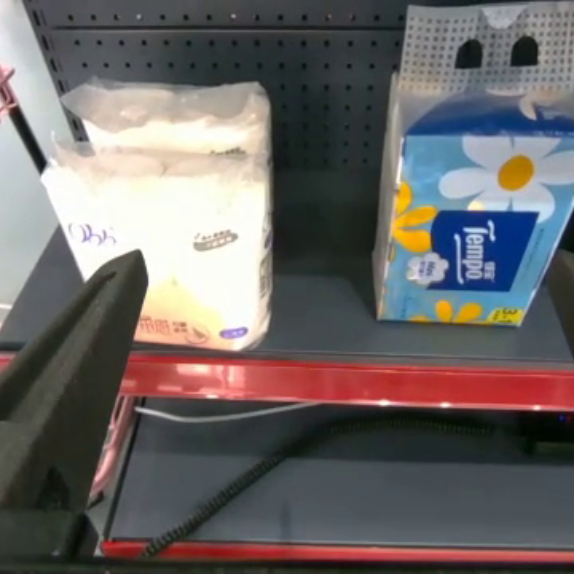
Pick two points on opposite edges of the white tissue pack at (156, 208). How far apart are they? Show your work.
Physical size ≈ 22.5 cm
Edges: (156, 86), (156, 342)
Size in the image = 342 − 86 = 256 px
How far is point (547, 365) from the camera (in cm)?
46.7
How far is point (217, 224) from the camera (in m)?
0.382
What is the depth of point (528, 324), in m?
0.495
